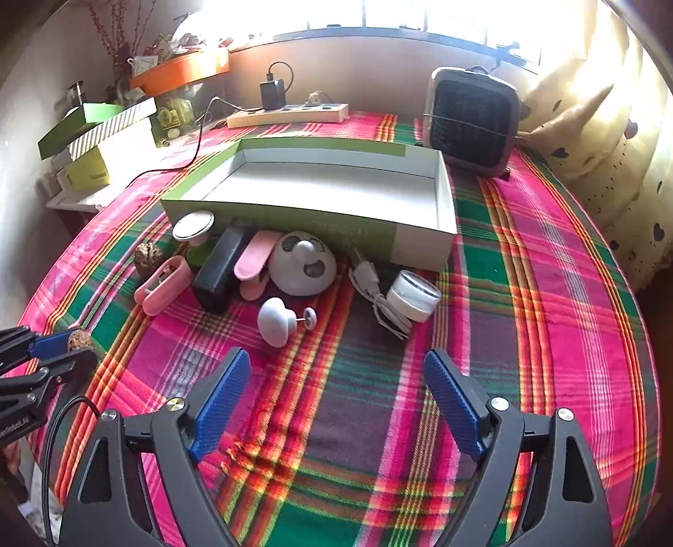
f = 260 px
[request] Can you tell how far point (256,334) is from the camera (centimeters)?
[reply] The camera is 14.4 centimeters from point (256,334).
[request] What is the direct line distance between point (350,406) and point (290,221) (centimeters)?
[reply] approx 12.1 centimeters
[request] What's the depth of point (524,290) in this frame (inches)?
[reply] 6.2 inches or so.
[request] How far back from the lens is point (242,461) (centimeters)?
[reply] Close to 9.7 centimeters.
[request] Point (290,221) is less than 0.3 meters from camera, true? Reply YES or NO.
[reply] YES
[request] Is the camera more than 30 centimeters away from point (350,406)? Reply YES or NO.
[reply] NO
